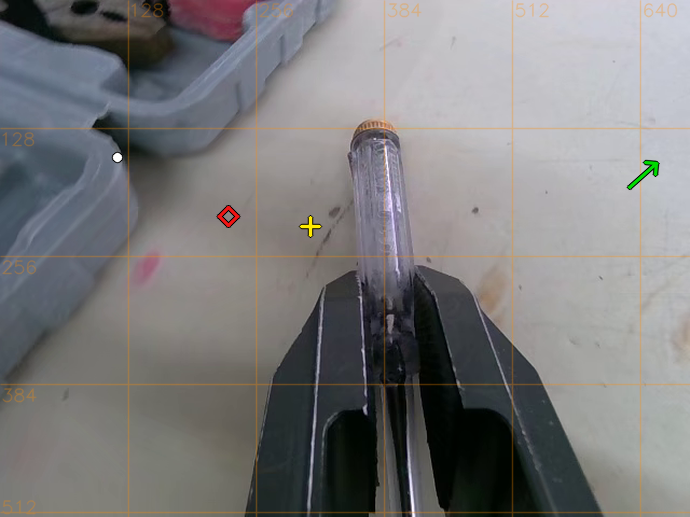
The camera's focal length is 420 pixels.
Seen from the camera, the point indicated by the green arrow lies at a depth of 12 cm.
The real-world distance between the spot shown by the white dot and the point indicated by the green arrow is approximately 14 cm.
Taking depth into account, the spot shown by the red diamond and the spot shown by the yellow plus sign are 2 cm apart.
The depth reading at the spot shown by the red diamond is 11 cm.
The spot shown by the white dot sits 10 cm from the camera.
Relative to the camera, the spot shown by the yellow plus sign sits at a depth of 11 cm.
